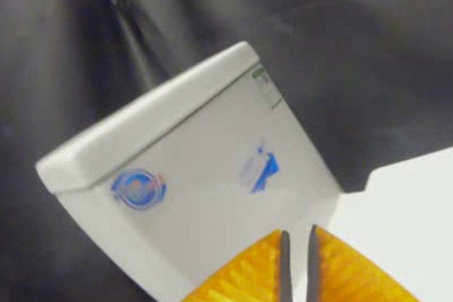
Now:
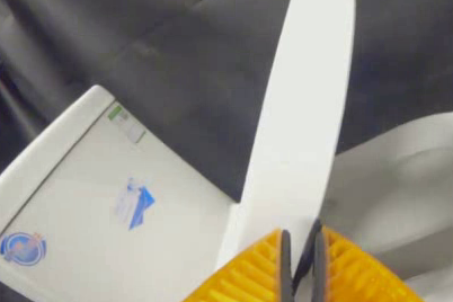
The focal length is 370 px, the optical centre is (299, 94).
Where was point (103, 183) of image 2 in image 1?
[236, 138]
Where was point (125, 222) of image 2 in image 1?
[249, 184]
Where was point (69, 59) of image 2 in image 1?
[203, 16]
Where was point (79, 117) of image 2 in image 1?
[225, 68]
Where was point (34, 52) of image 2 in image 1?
[167, 4]
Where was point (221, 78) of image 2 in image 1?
[354, 68]
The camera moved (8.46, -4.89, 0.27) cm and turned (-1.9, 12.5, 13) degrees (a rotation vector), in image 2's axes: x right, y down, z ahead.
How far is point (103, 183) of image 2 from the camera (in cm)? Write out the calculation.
Match in image 1: (236, 138)
Lens distortion: too large to triangulate
Depth by eye ≈ 36.2 cm
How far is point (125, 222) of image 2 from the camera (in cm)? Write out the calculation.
Match in image 1: (249, 184)
Lens distortion: too large to triangulate
Depth by eye ≈ 35.6 cm
